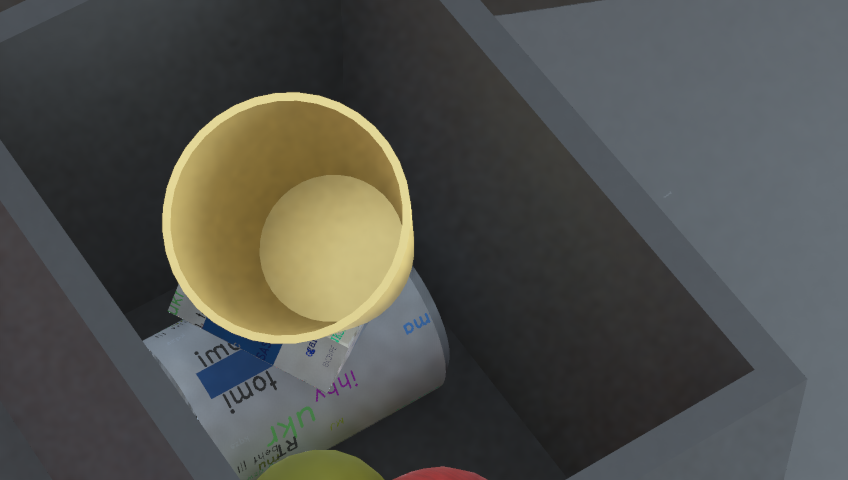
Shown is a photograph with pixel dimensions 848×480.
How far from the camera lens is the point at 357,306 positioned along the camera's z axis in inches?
40.55

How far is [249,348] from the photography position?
1052mm

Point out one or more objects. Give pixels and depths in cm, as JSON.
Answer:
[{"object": "cup", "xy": [289, 219], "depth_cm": 103.9}]

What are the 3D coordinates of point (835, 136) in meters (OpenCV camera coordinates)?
(0.196, -0.049, 1.269)

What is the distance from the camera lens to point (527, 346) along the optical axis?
112.5cm

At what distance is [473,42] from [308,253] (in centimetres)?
10.4

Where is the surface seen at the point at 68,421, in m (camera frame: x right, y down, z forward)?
(-0.141, 0.072, 1.062)

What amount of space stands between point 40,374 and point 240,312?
128 millimetres

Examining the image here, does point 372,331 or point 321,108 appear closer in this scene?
point 321,108

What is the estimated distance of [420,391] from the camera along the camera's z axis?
3.737 ft

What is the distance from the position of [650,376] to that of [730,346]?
0.269ft

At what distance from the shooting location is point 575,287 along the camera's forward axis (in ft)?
3.434

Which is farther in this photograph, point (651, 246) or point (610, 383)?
point (610, 383)

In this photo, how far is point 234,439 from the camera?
109.2 centimetres

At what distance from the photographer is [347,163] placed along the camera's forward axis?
40.15 inches

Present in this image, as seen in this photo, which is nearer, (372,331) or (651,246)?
(651,246)

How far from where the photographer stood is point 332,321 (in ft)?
3.382

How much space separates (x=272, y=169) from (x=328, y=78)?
0.504 ft
